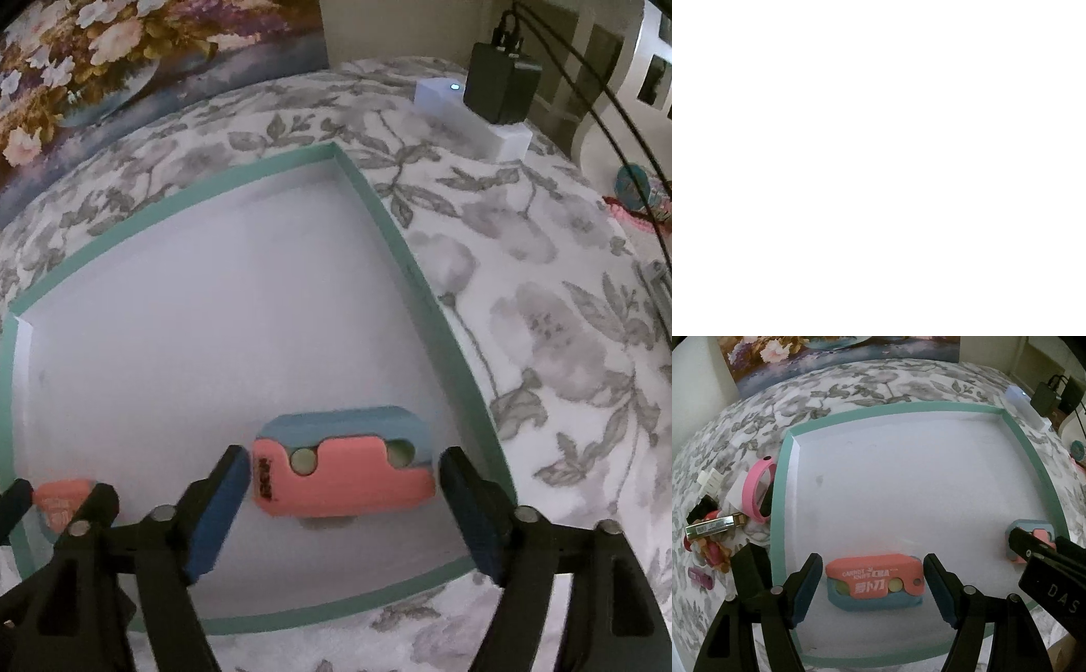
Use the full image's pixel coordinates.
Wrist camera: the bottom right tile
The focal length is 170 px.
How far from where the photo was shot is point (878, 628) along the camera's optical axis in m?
0.11

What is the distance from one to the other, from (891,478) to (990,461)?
12.1cm

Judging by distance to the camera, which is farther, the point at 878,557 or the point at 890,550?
the point at 890,550

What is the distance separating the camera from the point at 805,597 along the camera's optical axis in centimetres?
7.4

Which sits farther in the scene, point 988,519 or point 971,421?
point 971,421

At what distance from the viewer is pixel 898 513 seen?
0.483ft

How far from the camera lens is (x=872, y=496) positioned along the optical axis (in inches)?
6.09

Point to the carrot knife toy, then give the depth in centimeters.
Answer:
[875,579], 10.3 centimeters

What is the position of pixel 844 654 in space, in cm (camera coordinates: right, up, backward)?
(-2.8, -12.8, -10.2)

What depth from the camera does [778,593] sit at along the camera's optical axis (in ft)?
0.21

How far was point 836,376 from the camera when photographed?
0.26m

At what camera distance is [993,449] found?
0.561 feet

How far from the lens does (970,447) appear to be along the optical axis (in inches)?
6.76

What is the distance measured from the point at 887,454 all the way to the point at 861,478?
3.7 cm

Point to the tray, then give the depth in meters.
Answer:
[780, 487], 0.141 meters

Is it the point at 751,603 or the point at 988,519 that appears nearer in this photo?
the point at 751,603

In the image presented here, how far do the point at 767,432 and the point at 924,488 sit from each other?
24.6 cm

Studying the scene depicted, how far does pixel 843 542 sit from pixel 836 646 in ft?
0.31

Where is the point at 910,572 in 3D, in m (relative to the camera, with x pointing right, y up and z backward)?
(0.021, -0.044, -0.104)
